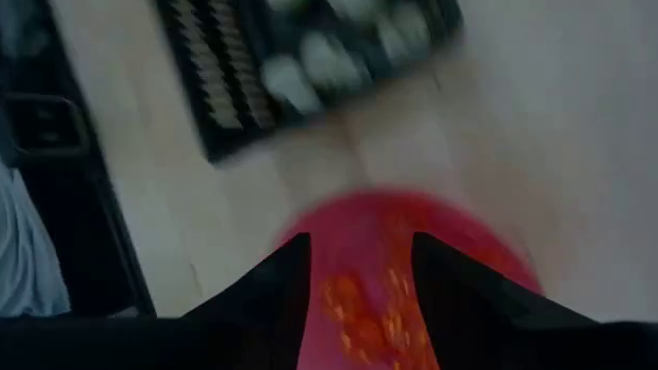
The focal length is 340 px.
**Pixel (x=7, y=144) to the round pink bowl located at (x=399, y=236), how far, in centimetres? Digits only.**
25.8

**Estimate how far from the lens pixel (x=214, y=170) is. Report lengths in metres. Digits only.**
0.221

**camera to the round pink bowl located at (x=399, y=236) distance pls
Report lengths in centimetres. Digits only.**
15.6

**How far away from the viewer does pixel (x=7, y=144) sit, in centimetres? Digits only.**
22.3

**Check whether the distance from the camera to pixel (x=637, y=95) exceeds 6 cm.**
yes

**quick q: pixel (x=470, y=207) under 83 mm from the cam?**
no

